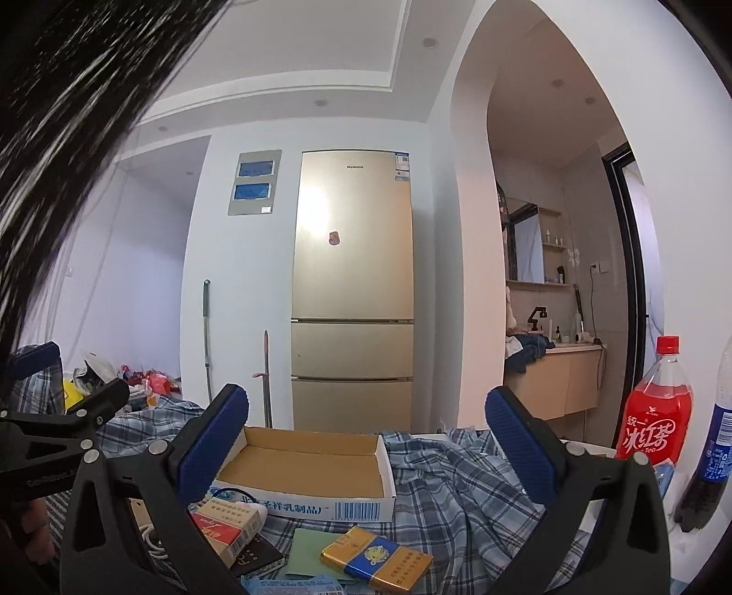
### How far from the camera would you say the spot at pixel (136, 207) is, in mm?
about 2170 mm

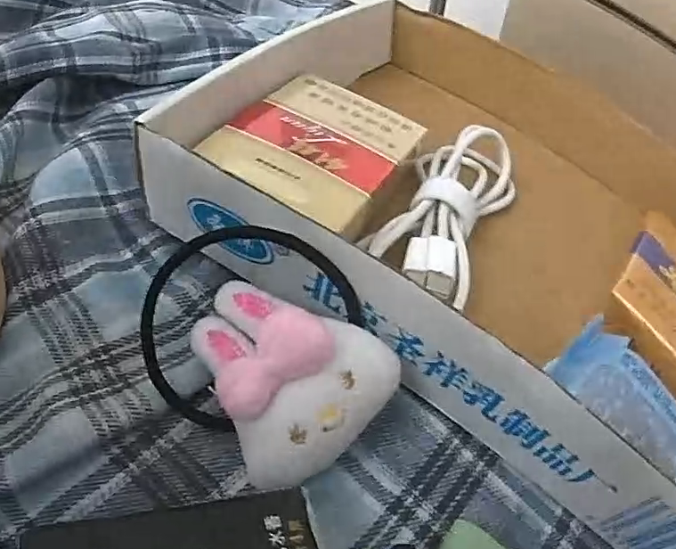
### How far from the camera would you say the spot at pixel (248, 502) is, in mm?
about 105 mm

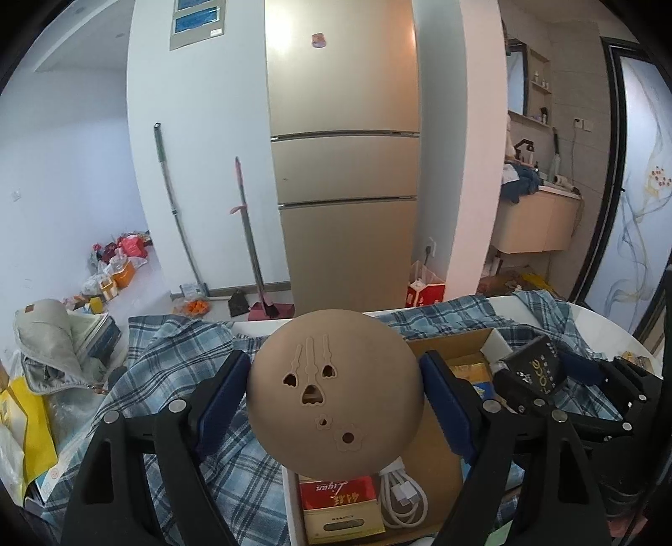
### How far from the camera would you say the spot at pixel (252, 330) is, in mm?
about 334 mm

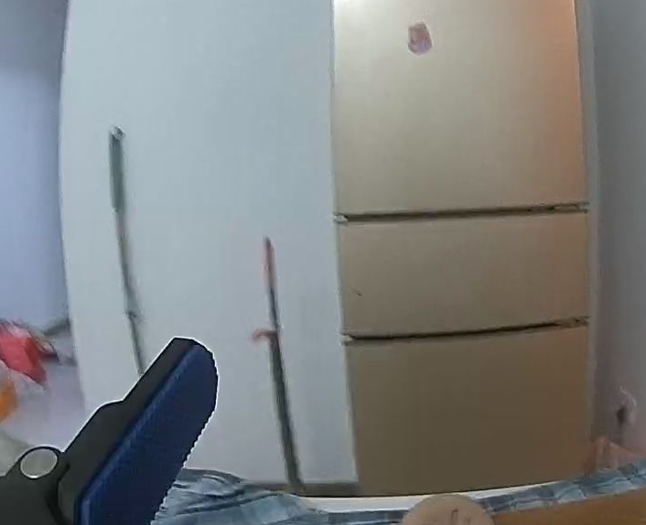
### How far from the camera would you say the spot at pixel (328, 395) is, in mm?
about 1699 mm

